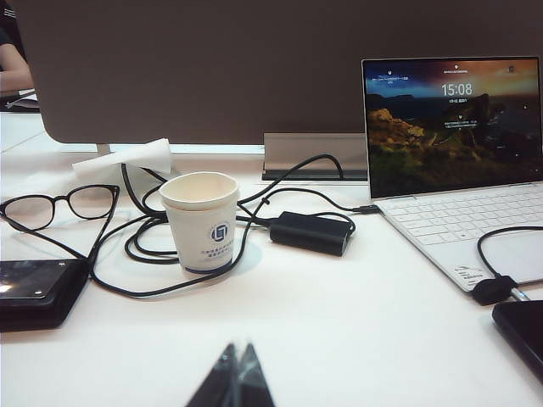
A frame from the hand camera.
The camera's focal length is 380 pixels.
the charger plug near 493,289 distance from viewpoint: 360 mm
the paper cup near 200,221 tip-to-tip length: 100 mm
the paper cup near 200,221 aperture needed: 64 mm
